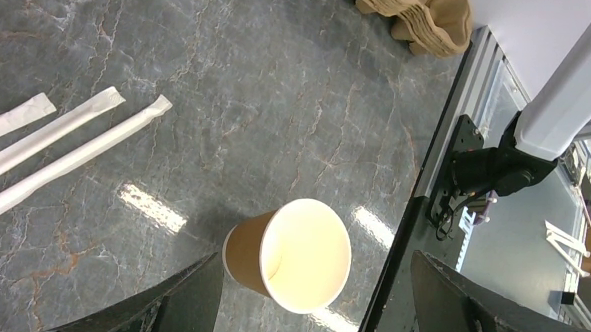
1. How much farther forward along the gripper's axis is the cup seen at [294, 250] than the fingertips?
0.131 metres
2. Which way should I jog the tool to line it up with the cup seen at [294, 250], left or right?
left
